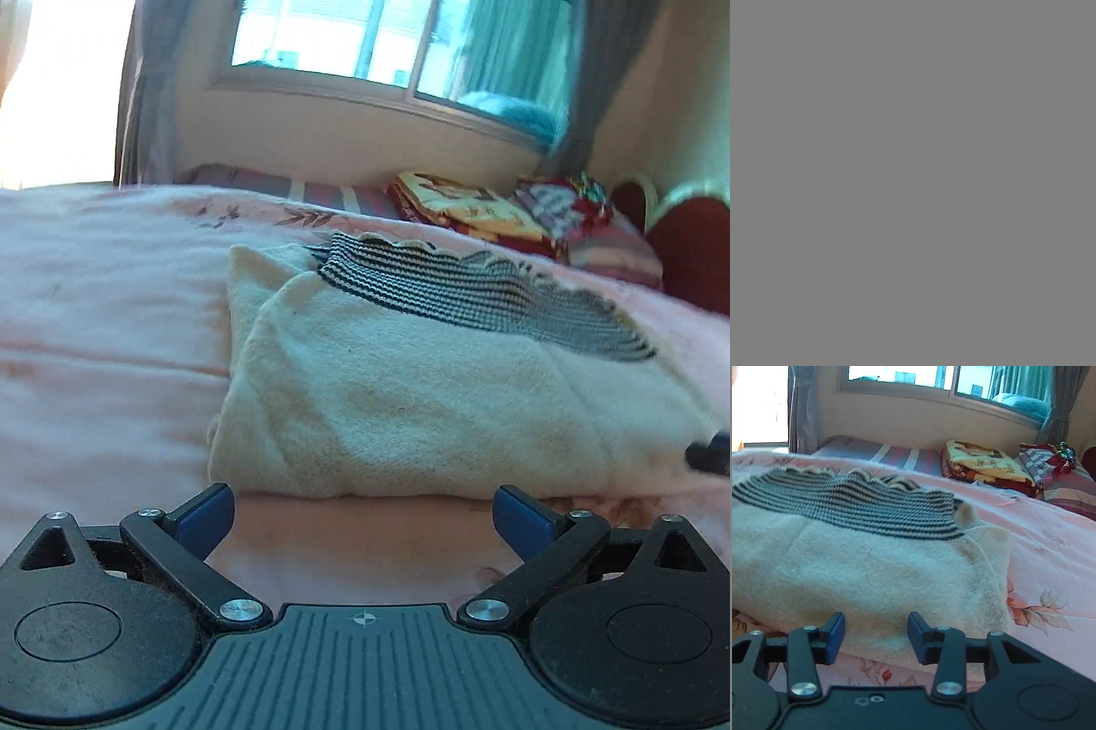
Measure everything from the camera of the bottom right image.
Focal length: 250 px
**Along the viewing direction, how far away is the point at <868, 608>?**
About 168 mm

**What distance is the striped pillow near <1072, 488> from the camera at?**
About 1070 mm

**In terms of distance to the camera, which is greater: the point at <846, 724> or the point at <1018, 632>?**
The point at <1018, 632>

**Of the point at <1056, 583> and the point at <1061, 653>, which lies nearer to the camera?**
The point at <1061, 653>

